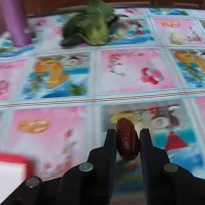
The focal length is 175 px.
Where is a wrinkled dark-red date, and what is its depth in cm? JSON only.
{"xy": [127, 138], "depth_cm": 11.6}
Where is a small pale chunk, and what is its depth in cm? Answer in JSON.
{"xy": [177, 37], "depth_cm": 37.7}
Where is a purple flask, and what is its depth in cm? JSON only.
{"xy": [10, 5], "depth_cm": 31.0}
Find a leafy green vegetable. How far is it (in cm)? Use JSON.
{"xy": [91, 22], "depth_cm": 32.5}
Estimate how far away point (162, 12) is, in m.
0.489
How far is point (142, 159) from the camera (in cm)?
9.0
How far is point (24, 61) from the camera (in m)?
0.335
